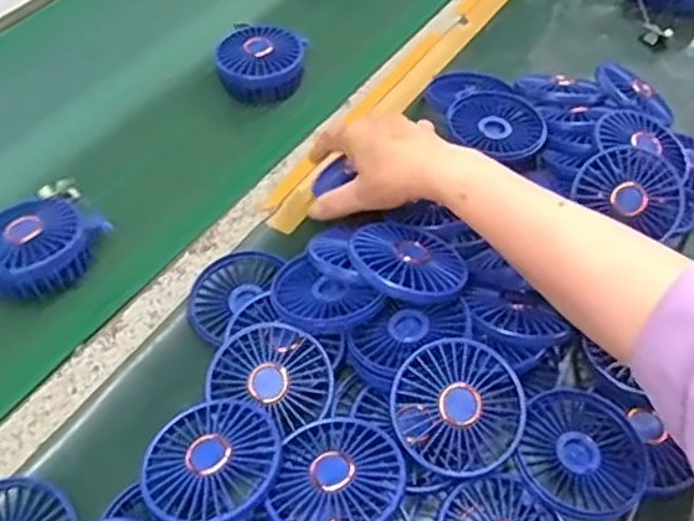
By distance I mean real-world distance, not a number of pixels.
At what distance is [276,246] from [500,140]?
0.706 feet

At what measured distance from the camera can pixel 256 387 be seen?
0.505 meters

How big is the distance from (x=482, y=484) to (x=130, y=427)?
24.5cm

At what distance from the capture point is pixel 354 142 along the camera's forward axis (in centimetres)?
53.7

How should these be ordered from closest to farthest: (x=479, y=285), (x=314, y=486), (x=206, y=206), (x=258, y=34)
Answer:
(x=314, y=486), (x=479, y=285), (x=258, y=34), (x=206, y=206)

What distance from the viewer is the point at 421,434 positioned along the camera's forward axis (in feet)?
1.583

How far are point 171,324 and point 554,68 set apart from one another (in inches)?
18.57

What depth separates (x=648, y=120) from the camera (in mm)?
625

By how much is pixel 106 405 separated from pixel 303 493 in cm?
16.8

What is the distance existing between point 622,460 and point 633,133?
0.278 m

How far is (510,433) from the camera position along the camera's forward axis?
0.482 metres

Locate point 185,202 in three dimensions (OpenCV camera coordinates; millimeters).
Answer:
(-210, -76, 949)

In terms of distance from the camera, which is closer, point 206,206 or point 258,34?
point 258,34

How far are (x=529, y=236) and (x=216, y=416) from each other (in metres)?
0.236

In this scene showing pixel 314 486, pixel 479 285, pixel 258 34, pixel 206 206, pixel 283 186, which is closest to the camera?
pixel 314 486

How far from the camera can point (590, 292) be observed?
45.5 cm

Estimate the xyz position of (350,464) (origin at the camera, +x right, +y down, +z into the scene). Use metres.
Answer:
(0.002, 0.127, 0.455)

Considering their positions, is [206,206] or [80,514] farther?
[206,206]

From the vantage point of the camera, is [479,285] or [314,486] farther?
[479,285]

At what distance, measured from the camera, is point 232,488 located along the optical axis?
0.452 meters

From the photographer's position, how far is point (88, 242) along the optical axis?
0.586 m

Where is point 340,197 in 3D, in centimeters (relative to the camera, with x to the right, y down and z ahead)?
(-0.5, -4.8, 54.9)

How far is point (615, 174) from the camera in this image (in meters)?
0.586
